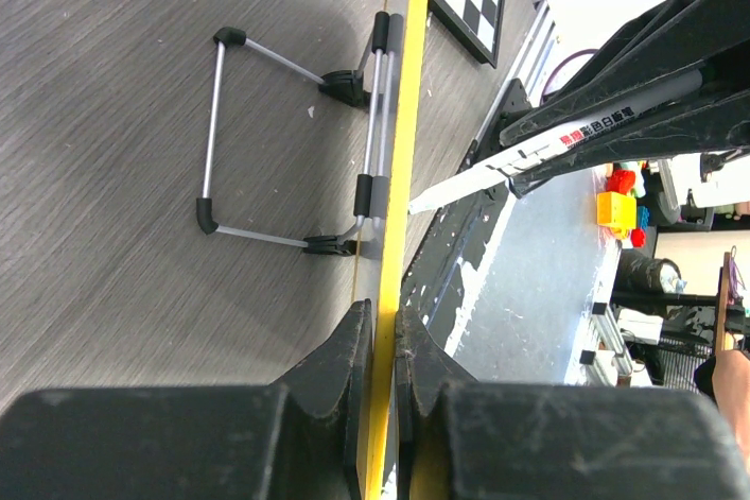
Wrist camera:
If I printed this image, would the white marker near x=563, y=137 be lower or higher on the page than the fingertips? higher
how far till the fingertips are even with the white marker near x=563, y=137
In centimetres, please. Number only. 6.0
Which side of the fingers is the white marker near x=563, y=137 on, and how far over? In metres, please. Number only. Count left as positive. -0.068
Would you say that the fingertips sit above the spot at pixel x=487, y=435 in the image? yes
